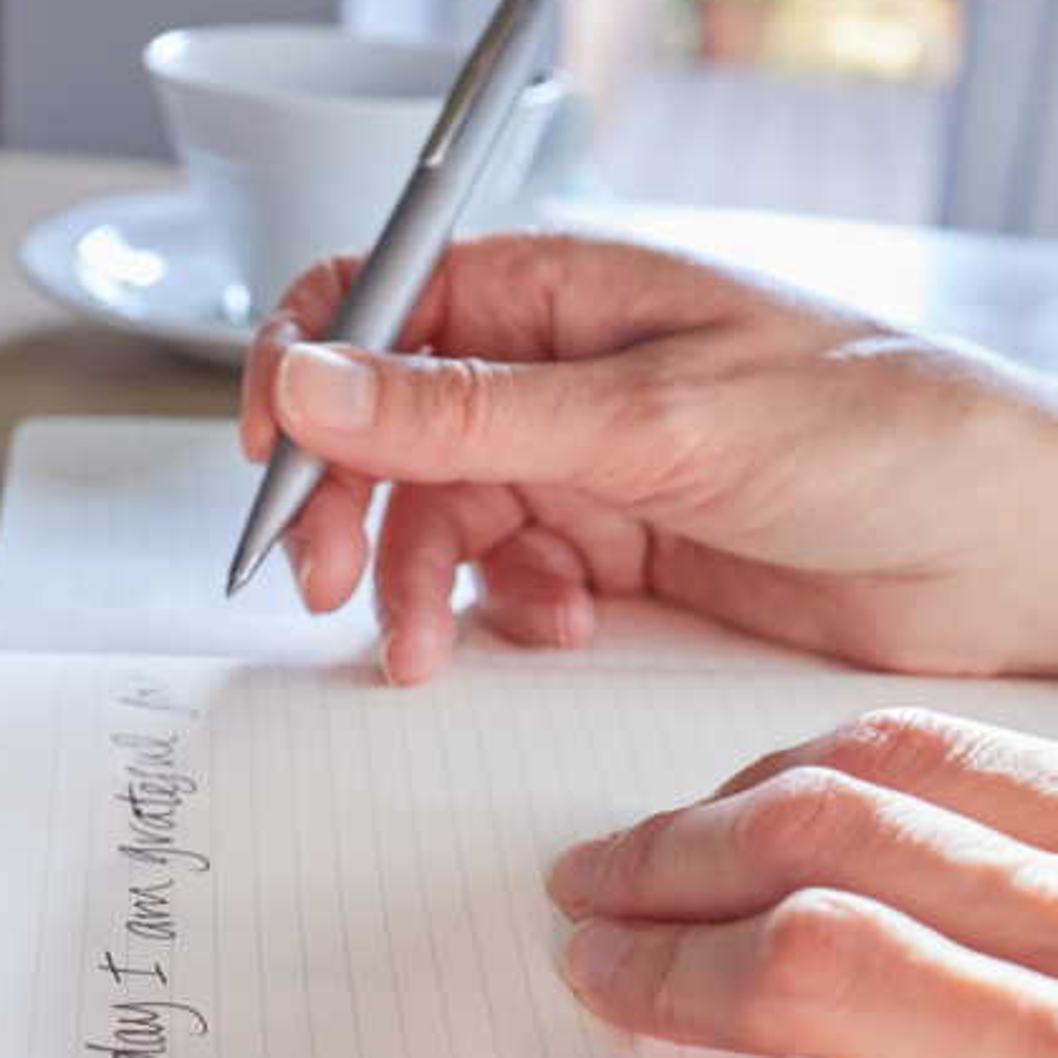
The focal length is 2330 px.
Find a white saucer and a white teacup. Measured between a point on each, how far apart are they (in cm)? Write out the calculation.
White saucer: at (145, 271), depth: about 61.8 cm
White teacup: at (334, 140), depth: about 53.3 cm
Offset in the image plane: about 4.8 cm
Depth offset = 61.8 - 53.3 = 8.5 cm
Total distance = sqrt(offset in the image plane^2 + depth offset^2) = sqrt(4.8^2 + 8.5^2) = 9.8 cm
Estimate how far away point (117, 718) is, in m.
0.392
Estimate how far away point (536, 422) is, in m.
0.411
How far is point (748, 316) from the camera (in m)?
0.422
